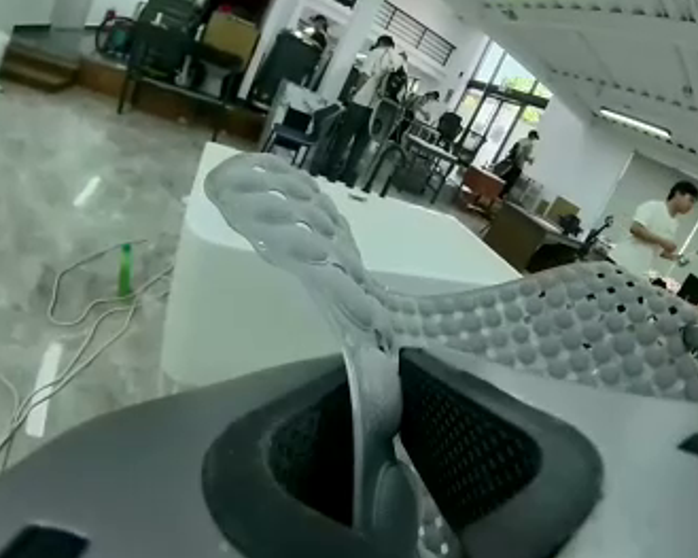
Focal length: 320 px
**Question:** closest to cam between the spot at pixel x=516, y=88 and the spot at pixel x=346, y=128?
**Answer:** the spot at pixel x=346, y=128

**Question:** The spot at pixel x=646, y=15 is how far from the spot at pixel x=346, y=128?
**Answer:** 2.96m

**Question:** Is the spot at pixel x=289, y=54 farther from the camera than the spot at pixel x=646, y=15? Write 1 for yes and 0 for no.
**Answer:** 1

